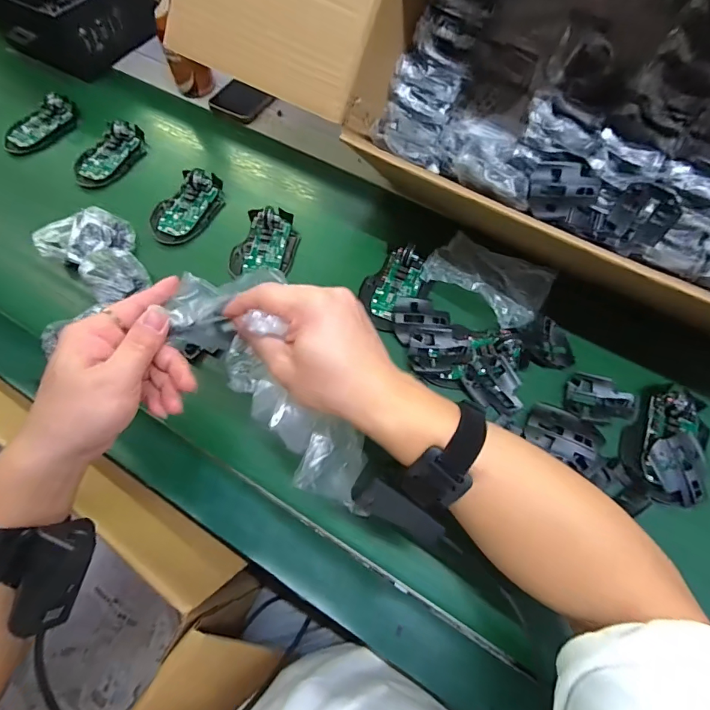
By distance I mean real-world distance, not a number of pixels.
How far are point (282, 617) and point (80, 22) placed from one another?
33.45 inches

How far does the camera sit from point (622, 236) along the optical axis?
0.422m

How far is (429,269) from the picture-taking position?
0.487 metres

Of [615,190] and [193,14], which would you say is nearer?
[193,14]

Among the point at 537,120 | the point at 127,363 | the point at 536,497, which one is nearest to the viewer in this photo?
the point at 536,497

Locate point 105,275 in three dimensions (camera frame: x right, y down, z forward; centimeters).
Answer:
(-27.7, -8.8, 46.8)

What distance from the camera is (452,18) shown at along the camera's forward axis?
0.420m

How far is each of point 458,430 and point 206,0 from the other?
0.428 m

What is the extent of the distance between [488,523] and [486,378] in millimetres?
207

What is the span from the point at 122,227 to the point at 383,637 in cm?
51.9

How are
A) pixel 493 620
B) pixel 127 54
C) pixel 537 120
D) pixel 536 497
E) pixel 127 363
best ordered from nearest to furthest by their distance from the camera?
1. pixel 536 497
2. pixel 127 363
3. pixel 493 620
4. pixel 537 120
5. pixel 127 54

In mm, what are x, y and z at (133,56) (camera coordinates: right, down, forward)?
(-352, -475, 668)

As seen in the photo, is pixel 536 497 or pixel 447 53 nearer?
pixel 536 497

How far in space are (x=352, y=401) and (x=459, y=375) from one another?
204mm

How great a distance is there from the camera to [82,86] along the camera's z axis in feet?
2.117

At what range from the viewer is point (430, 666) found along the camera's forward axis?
362 mm

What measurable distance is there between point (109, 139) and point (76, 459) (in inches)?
19.13

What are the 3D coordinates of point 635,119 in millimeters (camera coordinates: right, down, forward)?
(261, -219, 395)

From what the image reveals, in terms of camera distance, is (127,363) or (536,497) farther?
(127,363)

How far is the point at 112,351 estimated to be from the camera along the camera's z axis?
0.296 meters

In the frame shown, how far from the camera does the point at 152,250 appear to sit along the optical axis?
0.516m

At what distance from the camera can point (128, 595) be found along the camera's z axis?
65.7 cm

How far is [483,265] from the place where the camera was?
494 mm
